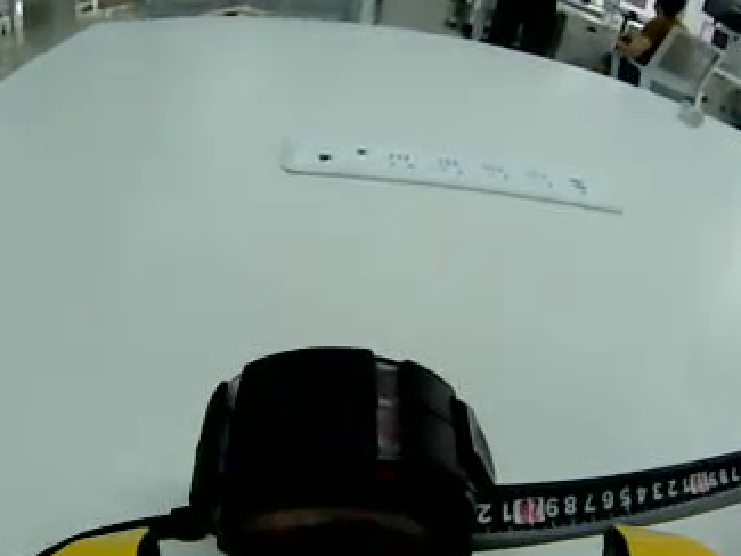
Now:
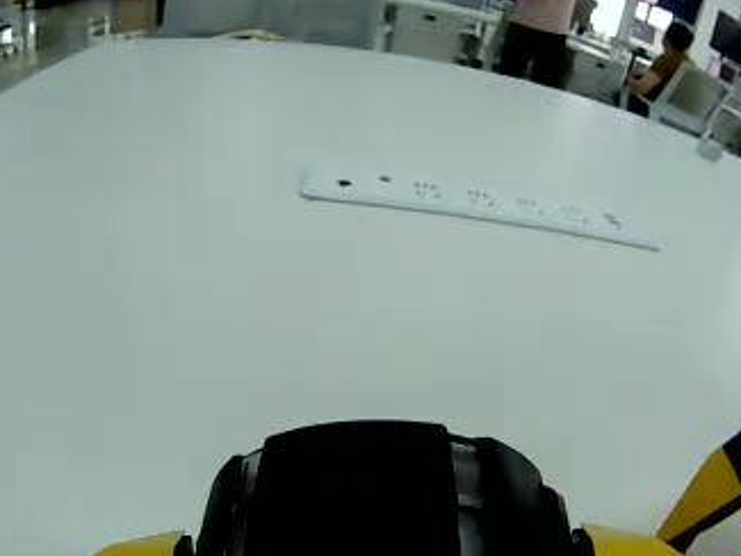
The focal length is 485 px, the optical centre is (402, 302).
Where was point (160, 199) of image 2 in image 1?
[153, 180]
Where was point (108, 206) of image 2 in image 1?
[104, 189]
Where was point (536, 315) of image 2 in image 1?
[508, 280]
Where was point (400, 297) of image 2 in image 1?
[378, 265]
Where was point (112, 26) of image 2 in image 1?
[100, 1]
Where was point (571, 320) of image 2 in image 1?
[541, 284]
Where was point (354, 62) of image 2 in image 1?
[340, 35]
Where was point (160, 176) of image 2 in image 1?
[153, 157]
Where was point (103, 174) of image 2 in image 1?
[98, 158]
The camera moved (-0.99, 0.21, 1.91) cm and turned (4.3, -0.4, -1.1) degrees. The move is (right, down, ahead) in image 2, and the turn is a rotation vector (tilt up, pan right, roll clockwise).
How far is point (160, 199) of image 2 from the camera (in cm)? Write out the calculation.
In image 1: (153, 180)
Lens distortion: too large to triangulate
Depth: about 28.4 cm
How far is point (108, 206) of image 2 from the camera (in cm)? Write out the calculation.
In image 1: (104, 189)
Lens distortion: too large to triangulate
Depth: about 26.8 cm
